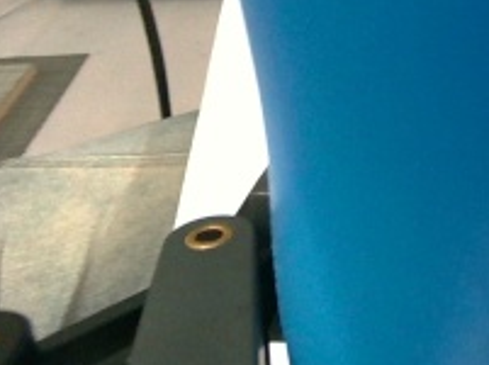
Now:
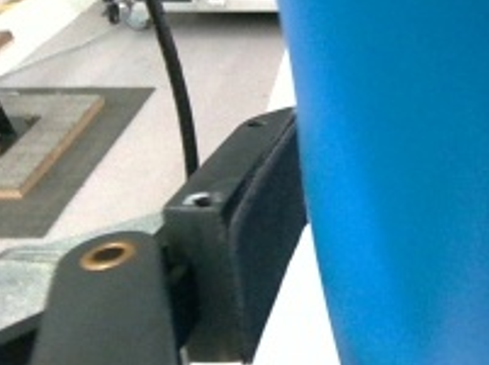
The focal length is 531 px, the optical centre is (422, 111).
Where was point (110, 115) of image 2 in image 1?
[45, 83]
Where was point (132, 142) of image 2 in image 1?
[72, 108]
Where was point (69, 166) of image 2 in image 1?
[8, 135]
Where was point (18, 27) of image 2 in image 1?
out of view
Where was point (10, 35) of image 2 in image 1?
out of view
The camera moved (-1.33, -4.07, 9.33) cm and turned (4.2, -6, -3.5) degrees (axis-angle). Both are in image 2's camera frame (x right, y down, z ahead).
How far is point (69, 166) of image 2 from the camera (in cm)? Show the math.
Same point in image 1: (8, 135)
Lens distortion: too large to triangulate
Depth ≈ 139.1 cm
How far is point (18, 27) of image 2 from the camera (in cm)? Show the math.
Same point in image 1: out of view, so can't triangulate
Depth ≈ 209.9 cm
